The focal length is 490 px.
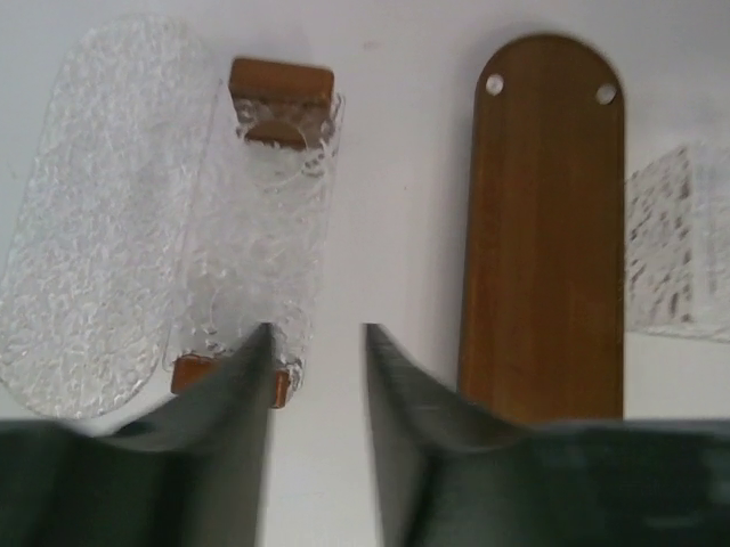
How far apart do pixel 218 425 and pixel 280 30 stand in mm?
362

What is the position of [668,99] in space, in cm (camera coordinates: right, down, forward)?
(22.4, -12.9, 38.0)

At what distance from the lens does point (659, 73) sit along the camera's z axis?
384 millimetres

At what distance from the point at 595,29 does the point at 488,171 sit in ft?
0.527

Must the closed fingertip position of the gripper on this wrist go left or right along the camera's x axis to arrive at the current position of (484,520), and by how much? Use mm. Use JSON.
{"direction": "right", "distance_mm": 27}

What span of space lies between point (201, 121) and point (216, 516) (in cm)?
32.8

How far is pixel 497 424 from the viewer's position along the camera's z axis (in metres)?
0.079

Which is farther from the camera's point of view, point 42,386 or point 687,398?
point 687,398

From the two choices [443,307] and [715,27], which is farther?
[715,27]

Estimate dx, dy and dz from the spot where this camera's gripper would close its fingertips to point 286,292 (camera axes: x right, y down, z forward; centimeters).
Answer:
(-4.0, -0.5, 18.4)

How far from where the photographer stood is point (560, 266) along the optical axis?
12.78 inches

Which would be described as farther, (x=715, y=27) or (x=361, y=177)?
(x=715, y=27)

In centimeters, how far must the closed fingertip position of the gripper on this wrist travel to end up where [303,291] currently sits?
18.7

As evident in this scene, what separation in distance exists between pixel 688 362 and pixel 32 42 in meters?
0.526

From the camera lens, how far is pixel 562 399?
0.310 metres

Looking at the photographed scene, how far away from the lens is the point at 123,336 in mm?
318

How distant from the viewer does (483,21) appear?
38.1 cm

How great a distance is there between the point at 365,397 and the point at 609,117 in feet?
0.821

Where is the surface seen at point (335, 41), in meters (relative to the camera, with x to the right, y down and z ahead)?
(-0.023, -0.176, 0.369)

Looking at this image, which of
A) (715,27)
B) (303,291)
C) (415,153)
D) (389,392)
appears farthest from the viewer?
(715,27)

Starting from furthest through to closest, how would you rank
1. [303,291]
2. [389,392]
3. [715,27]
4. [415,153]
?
[715,27]
[415,153]
[303,291]
[389,392]

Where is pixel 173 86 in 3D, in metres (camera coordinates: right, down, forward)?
(-0.142, -0.140, 0.353)

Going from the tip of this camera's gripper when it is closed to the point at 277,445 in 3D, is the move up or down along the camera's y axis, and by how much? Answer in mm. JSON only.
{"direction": "down", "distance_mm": 94}

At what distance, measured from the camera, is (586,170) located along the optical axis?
337 mm

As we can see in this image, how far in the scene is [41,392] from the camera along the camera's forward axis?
1.005 feet

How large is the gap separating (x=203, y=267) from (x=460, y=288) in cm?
17.7

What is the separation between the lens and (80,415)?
0.306m
